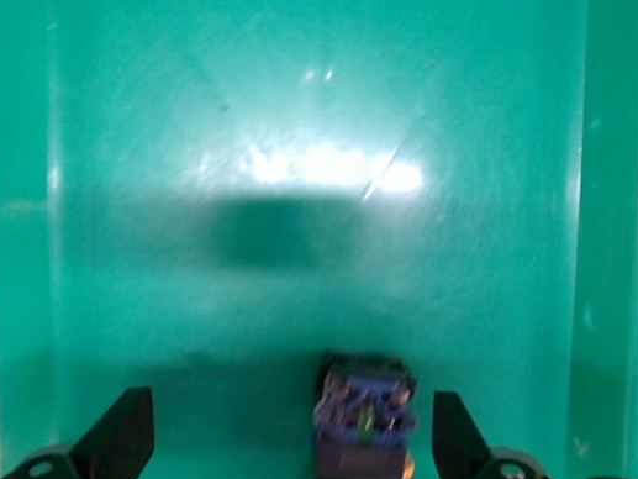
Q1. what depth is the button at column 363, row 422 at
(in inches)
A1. Roughly 6.7 in from the viewpoint.

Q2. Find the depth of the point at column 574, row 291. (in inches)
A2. I'd estimate 7.9 in.

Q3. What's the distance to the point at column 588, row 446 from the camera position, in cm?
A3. Somewhere near 19.9 cm.

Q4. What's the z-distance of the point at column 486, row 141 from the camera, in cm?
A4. Around 19.4 cm.

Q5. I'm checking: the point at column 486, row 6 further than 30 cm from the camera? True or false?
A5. false

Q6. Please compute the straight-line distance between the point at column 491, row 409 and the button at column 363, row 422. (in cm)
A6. Approximately 6.7 cm.

